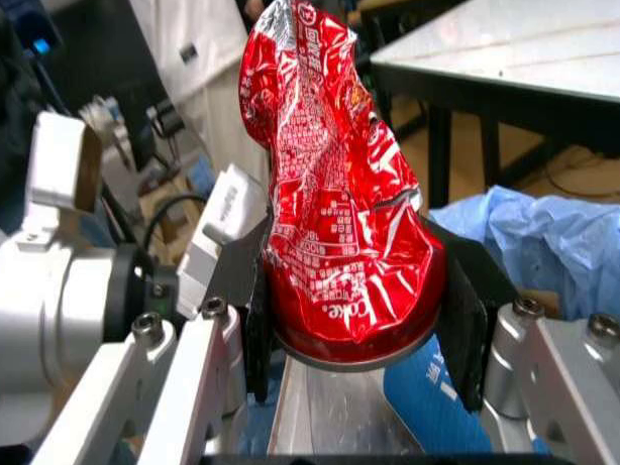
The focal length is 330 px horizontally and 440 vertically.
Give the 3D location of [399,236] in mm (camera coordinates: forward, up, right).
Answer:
(108, -1, 29)

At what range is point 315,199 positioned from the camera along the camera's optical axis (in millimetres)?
111

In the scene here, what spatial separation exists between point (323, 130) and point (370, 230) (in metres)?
0.03

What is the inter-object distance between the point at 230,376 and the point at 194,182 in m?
2.22

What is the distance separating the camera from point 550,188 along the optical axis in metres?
1.37

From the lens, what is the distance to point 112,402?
2.76 inches

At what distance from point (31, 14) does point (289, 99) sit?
2018 millimetres

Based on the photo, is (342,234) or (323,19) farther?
(323,19)

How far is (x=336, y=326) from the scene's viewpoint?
0.10 meters

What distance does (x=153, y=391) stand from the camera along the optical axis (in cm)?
8.5

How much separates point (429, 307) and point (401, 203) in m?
0.03

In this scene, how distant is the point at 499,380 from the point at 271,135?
10.2 cm

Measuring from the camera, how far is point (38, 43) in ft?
5.07

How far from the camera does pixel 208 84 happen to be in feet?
3.22

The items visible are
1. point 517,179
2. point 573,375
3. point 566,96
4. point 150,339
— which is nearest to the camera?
point 573,375

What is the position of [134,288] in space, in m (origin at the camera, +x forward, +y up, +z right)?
(0.183, -0.024, -0.099)

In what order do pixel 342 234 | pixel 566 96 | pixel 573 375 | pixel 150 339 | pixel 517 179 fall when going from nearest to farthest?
1. pixel 573 375
2. pixel 150 339
3. pixel 342 234
4. pixel 566 96
5. pixel 517 179

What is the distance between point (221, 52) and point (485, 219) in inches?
36.05

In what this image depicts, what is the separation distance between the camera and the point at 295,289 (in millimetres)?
105

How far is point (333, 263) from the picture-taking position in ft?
0.35

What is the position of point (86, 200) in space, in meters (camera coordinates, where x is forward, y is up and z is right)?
(0.196, 0.015, -0.135)

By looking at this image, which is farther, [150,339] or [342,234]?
[342,234]

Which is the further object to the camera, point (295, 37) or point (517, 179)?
point (517, 179)
